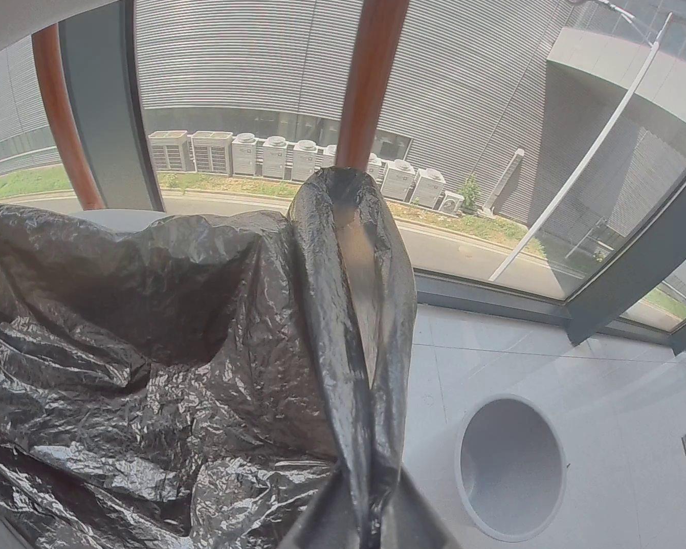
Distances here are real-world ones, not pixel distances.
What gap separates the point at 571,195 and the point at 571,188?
24mm

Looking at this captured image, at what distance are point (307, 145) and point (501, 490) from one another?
781mm

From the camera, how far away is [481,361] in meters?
0.676

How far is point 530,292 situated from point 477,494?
2.397ft

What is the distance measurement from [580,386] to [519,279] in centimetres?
45.9

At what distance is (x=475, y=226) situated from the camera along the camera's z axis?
0.669 m

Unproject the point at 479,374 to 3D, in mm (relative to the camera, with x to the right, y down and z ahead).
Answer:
(379, 270, 644)

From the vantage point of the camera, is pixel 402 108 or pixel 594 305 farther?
pixel 594 305

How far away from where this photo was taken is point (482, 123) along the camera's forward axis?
0.479 m

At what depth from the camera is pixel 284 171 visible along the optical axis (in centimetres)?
58.4

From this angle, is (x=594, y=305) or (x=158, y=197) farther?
(x=594, y=305)

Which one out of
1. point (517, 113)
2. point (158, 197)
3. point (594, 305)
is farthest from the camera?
point (594, 305)

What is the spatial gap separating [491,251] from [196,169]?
81.0 cm

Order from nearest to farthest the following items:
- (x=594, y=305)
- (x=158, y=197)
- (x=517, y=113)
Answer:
(x=517, y=113)
(x=158, y=197)
(x=594, y=305)

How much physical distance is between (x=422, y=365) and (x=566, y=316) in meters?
0.696

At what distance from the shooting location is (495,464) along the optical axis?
372 millimetres

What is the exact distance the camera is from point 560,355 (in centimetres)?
75.3

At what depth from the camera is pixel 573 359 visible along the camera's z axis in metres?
0.754

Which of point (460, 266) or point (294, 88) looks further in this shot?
point (460, 266)

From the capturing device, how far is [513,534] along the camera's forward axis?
0.220 metres

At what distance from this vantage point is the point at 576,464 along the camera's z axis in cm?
47.8

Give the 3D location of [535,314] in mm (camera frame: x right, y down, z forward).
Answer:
(680, 123, 793)

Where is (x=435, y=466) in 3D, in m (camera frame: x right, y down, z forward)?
(0.197, 0.409, 0.458)
